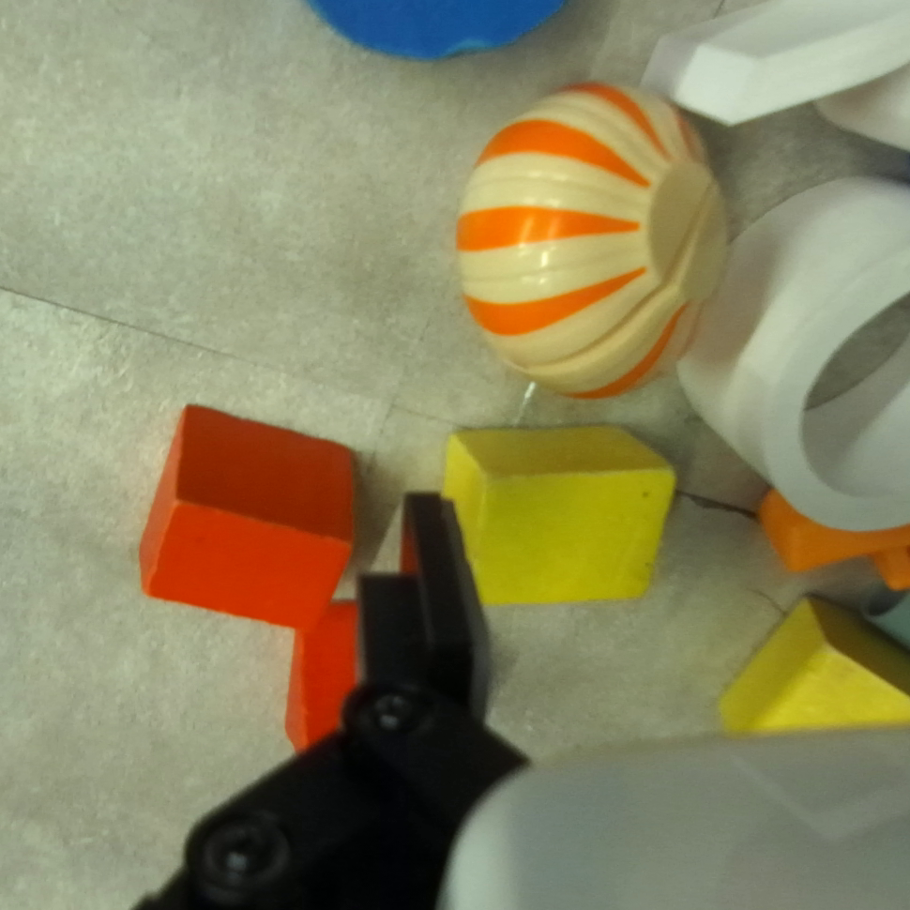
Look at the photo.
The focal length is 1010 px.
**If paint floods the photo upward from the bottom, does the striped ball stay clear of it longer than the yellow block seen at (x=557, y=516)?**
yes

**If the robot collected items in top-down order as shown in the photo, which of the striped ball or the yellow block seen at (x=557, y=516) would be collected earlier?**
the striped ball

